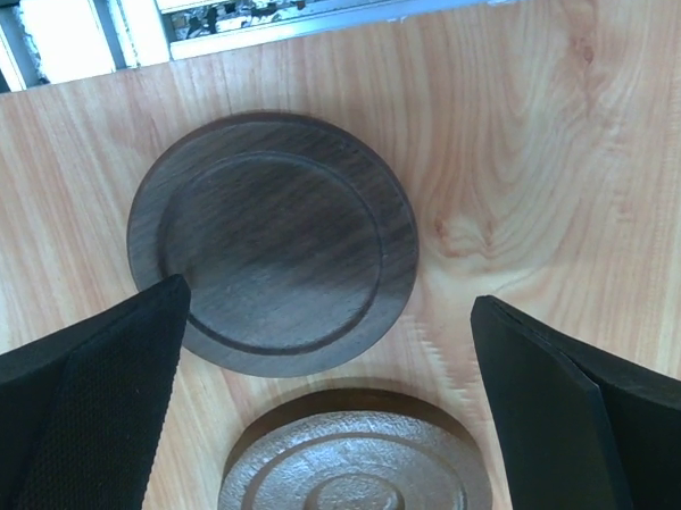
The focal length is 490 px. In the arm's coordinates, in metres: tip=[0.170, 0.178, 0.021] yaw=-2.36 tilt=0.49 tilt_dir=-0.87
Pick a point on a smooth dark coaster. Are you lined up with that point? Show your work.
Smooth dark coaster: pixel (273, 241)
Where the gripper would land: (328, 289)
Offset right in the picture: about -0.017 m
Offset up in the picture: about 0.017 m
Picture right, in the arm's axes = (cos(yaw), sin(yaw)) = (cos(-2.36), sin(-2.36)) = (-0.710, -0.704)
Picture up, in the arm's axes = (-sin(yaw), cos(yaw)) = (0.704, -0.710)
Move = offset right * picture right + offset up * picture up = -0.017 * (-0.710, -0.704) + 0.017 * (0.704, -0.710) = (0.024, 0.000) m
Goal = tip + move = (0.170, 0.178) + (0.024, 0.000) = (0.194, 0.178) m
Length of the move = sqrt(0.024^2 + 0.000^2) = 0.024 m
Lined up (within 0.02 m)? 0.024 >= 0.02, so no
